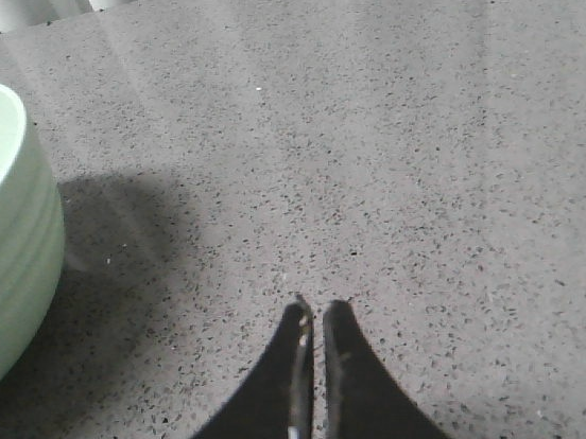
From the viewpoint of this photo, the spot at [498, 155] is 27.4 centimeters away.
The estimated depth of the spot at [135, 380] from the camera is 23.2 centimeters.
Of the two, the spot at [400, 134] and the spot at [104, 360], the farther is the spot at [400, 134].
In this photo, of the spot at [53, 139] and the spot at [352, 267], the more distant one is the spot at [53, 139].
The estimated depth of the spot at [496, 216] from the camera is 24.6 centimeters.
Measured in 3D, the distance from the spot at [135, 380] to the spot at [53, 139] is 24.3 centimeters.
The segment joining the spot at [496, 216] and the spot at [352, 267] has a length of 7.3 centimeters.
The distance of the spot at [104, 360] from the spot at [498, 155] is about 22.0 centimeters.
